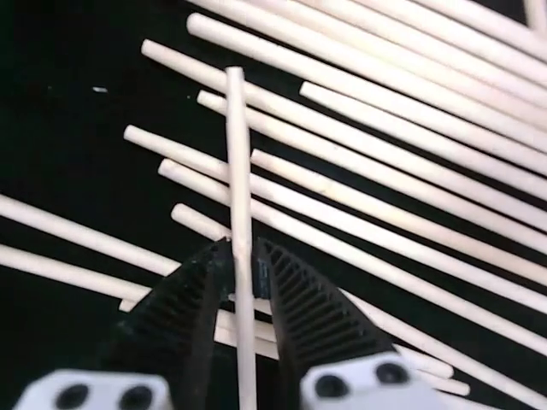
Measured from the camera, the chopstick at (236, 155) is 118 millimeters away.
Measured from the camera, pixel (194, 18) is 112 millimeters away.
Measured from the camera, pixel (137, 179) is 125 millimeters away.
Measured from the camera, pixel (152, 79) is 118 millimeters away.
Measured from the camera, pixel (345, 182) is 131 millimeters away.
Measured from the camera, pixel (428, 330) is 146 millimeters away.
